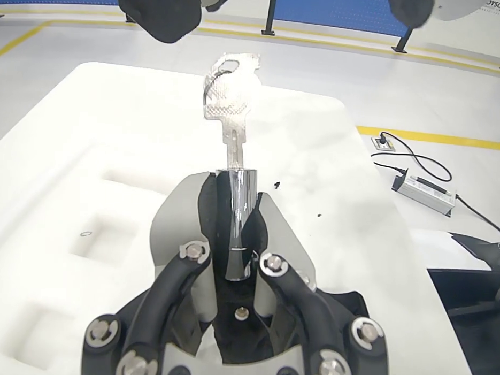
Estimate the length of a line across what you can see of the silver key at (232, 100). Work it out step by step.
Real size ≈ 4.8 cm
Edges: (232, 54), (232, 168)
Size in the image = 168 − 54 = 114 px
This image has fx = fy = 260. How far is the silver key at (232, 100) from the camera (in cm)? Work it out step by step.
Distance = focal length × real size ÷ size in the image = 260 × 4.8 ÷ 114 = 10.9 cm
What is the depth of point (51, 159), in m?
0.350
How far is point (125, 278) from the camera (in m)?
0.219
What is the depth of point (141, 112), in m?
0.455
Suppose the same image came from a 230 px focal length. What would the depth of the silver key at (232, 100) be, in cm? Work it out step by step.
Distance = focal length × real size ÷ size in the image = 230 × 4.8 ÷ 114 = 9.7 cm
